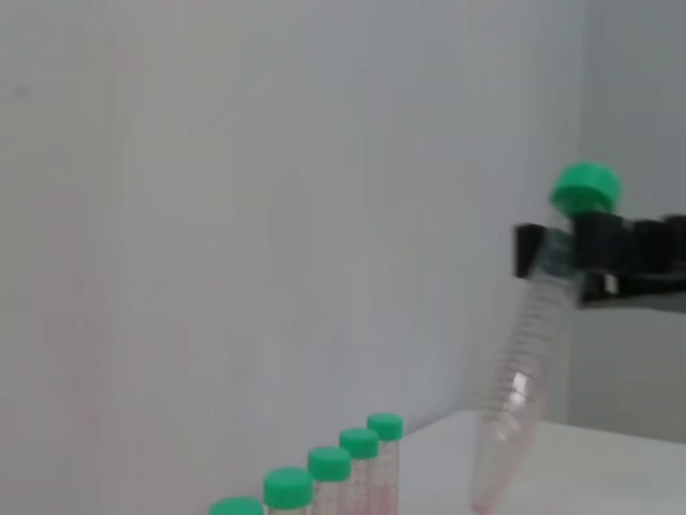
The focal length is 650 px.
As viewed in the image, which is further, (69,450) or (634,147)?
(634,147)

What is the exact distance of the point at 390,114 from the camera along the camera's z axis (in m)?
0.669

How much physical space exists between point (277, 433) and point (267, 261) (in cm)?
15.4

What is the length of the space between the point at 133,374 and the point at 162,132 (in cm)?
17.1

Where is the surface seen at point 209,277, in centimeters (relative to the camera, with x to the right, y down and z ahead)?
(-9.7, 1.3, 50.3)

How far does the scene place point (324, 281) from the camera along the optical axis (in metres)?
0.607

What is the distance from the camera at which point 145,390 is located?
0.466 metres

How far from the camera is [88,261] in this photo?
0.424 m

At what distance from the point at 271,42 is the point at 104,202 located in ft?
0.666

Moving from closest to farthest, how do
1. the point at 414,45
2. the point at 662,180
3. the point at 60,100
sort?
1. the point at 60,100
2. the point at 414,45
3. the point at 662,180

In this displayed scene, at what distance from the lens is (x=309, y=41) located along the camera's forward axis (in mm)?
571

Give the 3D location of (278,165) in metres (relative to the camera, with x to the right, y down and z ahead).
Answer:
(-0.049, -0.080, 0.552)

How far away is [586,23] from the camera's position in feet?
3.374

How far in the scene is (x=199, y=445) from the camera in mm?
509

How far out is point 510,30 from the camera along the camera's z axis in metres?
0.851

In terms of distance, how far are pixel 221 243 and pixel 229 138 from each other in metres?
0.082

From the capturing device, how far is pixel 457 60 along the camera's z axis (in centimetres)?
75.8

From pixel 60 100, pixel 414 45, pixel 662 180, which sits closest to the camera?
pixel 60 100

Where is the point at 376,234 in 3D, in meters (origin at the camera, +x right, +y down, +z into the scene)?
(0.042, -0.026, 0.665)

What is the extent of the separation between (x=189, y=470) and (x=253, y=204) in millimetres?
214

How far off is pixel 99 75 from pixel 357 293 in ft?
1.057

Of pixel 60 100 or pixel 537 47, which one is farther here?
pixel 537 47

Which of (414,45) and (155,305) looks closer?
(155,305)
